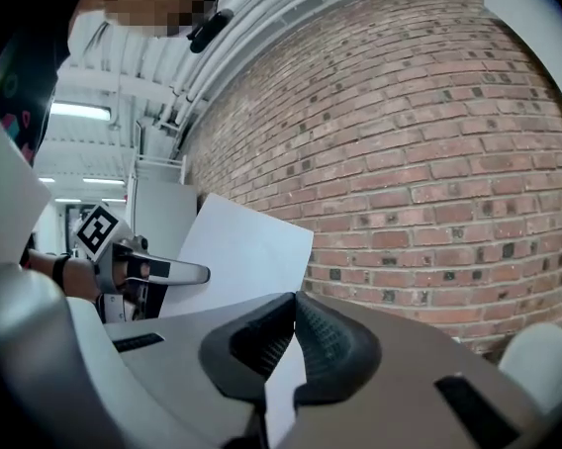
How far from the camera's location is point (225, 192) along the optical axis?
103.7 cm

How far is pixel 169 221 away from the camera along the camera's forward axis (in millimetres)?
1097

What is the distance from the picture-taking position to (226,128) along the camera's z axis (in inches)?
42.54

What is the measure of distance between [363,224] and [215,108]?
186.9 cm

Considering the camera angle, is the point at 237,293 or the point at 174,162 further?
the point at 174,162

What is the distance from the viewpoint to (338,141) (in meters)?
0.469

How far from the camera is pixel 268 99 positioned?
730 mm

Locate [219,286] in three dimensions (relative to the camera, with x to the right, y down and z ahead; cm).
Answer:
(-8.6, 8.6, 19.3)

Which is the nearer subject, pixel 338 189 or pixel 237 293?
pixel 237 293

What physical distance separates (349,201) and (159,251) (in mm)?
1359

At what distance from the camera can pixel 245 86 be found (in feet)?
3.035

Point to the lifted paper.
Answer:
[243, 254]

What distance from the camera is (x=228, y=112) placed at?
1.087 meters

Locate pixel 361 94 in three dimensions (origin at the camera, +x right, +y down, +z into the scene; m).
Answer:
(0.290, -0.482, 0.390)

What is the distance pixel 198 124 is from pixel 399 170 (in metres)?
2.441

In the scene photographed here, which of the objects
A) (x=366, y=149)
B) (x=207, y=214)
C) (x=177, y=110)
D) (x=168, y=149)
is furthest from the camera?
(x=168, y=149)

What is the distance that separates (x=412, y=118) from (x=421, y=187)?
0.227 meters

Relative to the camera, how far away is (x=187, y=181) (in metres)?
1.847
